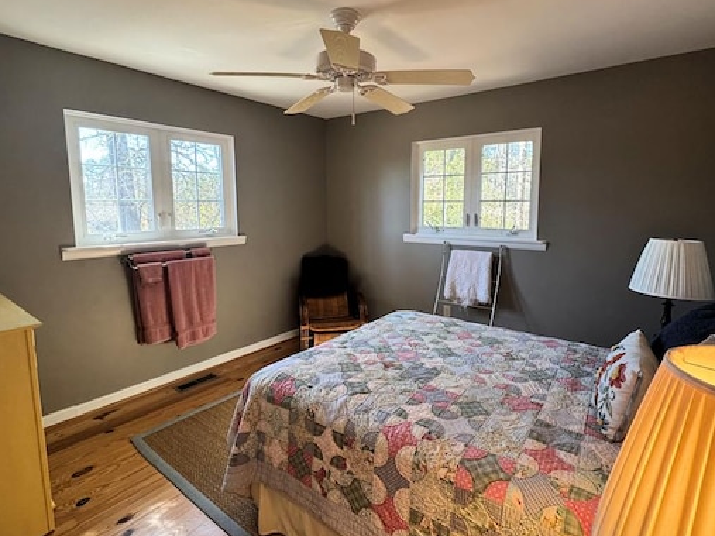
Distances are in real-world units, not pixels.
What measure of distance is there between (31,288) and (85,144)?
963 mm

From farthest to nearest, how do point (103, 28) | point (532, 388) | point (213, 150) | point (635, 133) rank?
point (213, 150), point (635, 133), point (103, 28), point (532, 388)

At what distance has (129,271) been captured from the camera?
286 cm

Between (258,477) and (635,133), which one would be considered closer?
(258,477)

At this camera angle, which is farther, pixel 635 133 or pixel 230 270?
pixel 230 270

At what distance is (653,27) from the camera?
193cm

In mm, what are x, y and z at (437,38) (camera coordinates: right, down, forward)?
(466, -1320, 2101)

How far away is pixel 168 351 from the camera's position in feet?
10.4

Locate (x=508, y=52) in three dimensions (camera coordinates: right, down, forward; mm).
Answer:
(959, -1365, 2296)

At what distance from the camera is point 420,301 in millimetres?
3747

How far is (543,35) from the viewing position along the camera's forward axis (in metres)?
2.06

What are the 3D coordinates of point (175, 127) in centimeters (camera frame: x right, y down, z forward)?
(-139, -109, 297)

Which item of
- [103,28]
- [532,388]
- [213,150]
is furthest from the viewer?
[213,150]

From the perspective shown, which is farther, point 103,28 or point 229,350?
point 229,350

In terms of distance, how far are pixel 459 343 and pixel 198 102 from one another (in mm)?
2717

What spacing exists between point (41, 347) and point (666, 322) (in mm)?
3824

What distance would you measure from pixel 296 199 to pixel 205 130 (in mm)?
1102

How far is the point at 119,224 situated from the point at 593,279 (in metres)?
3.47

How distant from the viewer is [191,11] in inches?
73.8

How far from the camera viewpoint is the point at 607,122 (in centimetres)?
256

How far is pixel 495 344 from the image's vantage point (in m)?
2.09

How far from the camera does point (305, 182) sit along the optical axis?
4009mm

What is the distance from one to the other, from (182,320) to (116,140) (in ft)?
4.53
